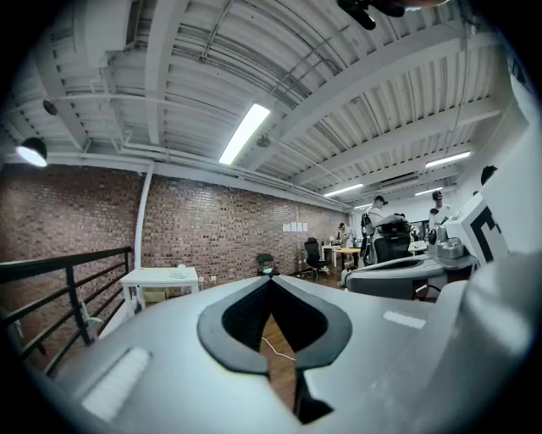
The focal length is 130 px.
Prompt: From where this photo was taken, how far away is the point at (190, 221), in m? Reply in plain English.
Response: Seen from the camera, the point at (190, 221) lies at a depth of 2.210 m.

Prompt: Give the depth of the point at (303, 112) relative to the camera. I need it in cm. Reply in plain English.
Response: Measured from the camera, the point at (303, 112) is 136.8 cm away.

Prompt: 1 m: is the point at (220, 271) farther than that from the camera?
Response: Yes

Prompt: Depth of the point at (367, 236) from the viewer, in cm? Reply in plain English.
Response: In this image, the depth of the point at (367, 236) is roughly 204.3 cm.

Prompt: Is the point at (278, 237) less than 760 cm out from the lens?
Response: Yes

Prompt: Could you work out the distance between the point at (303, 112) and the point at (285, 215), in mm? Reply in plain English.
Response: Going straight from the point at (303, 112) to the point at (285, 215) covers 2749 mm.

